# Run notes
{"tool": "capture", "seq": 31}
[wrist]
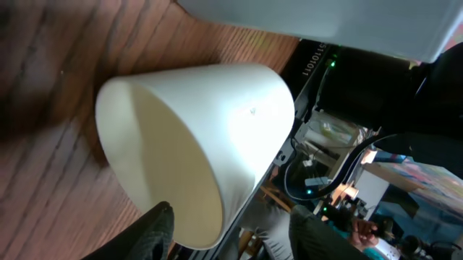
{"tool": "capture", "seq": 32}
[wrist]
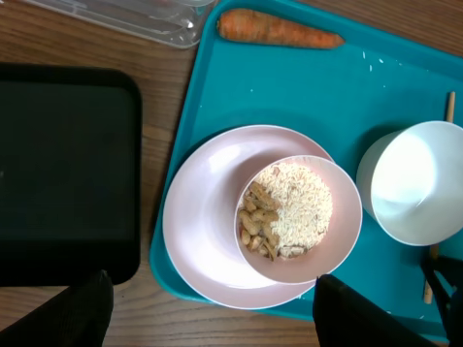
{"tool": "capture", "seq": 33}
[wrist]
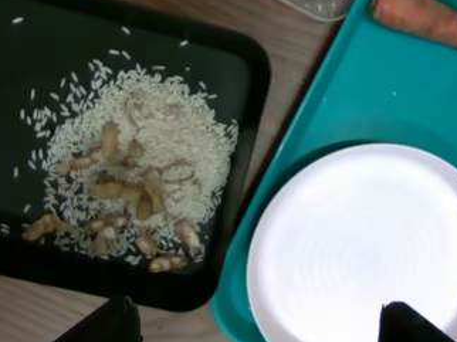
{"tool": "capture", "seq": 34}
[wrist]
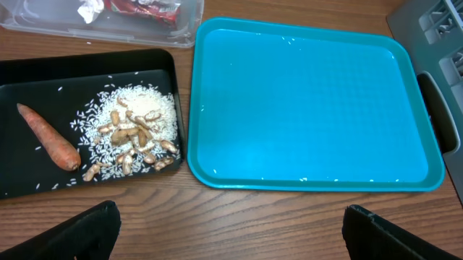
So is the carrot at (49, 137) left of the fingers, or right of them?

left

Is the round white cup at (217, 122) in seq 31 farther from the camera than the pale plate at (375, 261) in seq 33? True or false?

false

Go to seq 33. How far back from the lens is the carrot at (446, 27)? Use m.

0.309 metres

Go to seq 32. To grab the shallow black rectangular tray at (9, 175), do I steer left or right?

left

